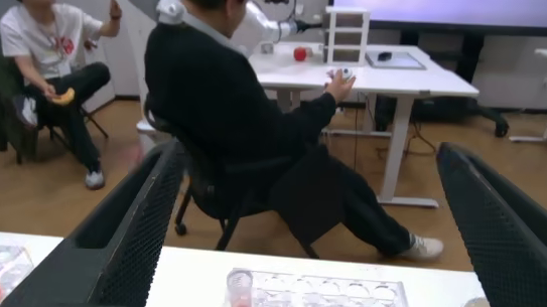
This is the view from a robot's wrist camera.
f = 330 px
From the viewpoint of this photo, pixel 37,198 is 1992 millimeters away.
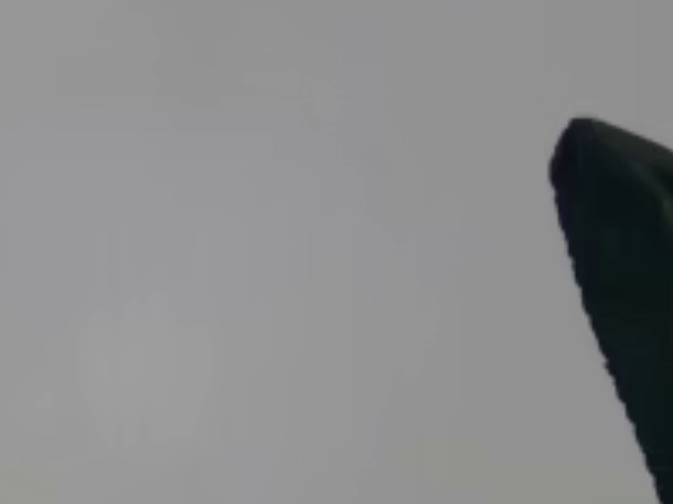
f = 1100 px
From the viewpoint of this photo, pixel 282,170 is 340 millimeters away.
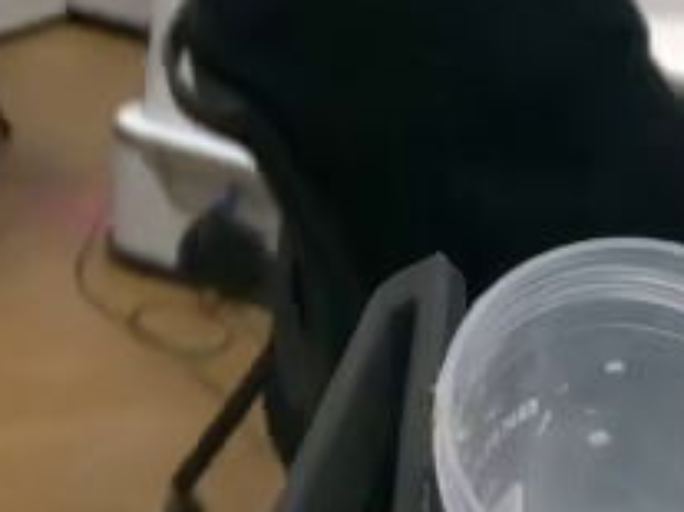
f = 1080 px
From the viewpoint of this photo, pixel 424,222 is 744 millimeters away.
